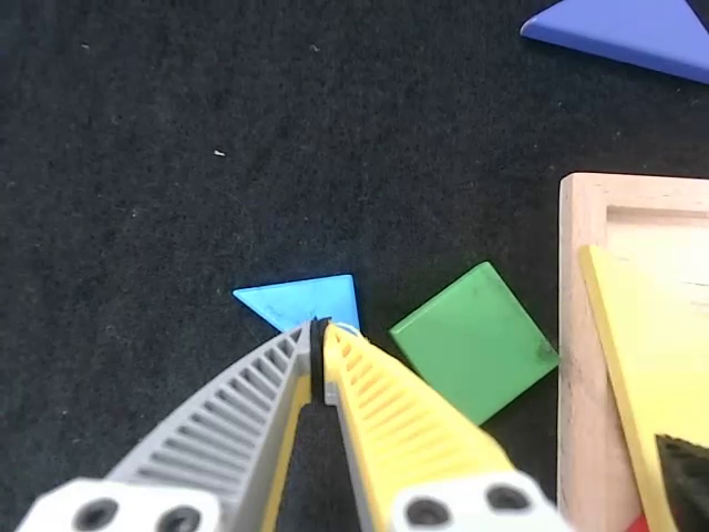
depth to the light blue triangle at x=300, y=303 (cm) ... 14.2
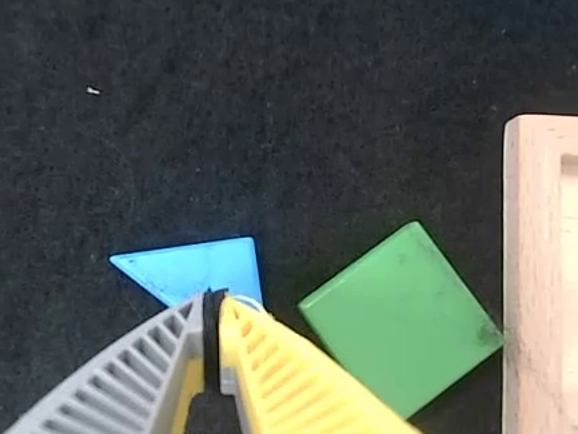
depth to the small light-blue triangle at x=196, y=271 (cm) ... 14.0
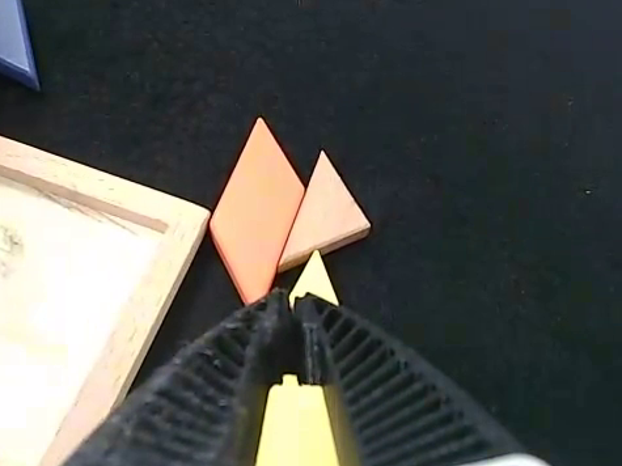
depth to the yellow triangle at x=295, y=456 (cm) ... 16.0
